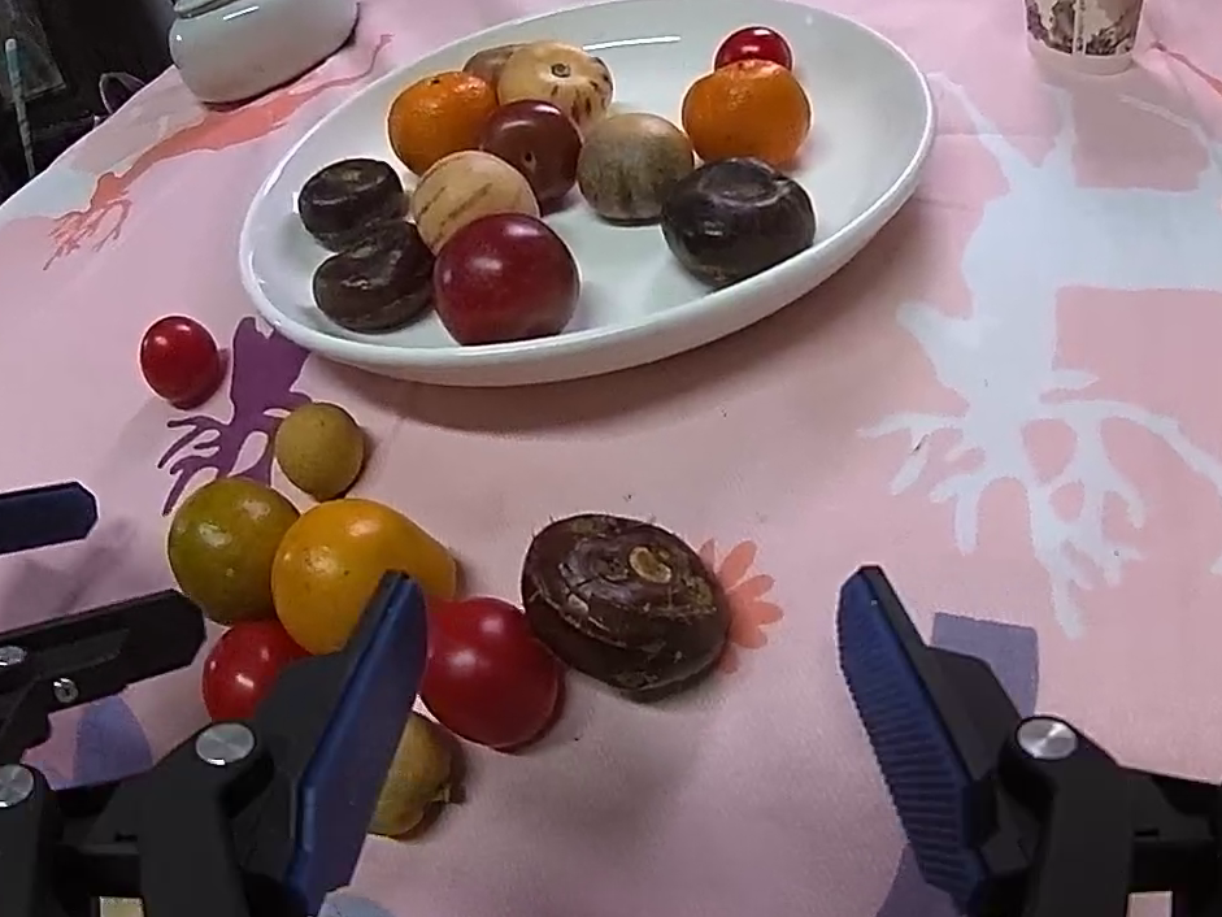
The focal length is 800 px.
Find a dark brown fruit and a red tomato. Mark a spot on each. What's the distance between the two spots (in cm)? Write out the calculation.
Dark brown fruit: pixel (630, 608), depth ≈ 14.6 cm
Red tomato: pixel (492, 683), depth ≈ 14.6 cm
Offset in the image plane ≈ 3.1 cm
Depth offset = 14.6 − 14.6 = 0.0 cm
Total distance = √(offset in the image plane² + depth offset²) = √(3.1² + 0.0²) = 3.1 cm
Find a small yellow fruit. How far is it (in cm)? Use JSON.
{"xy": [320, 450], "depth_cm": 20.3}
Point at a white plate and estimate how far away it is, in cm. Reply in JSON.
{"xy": [875, 116], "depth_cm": 27.2}
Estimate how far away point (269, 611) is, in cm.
17.4
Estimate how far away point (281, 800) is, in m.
0.070
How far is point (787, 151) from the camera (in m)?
0.264
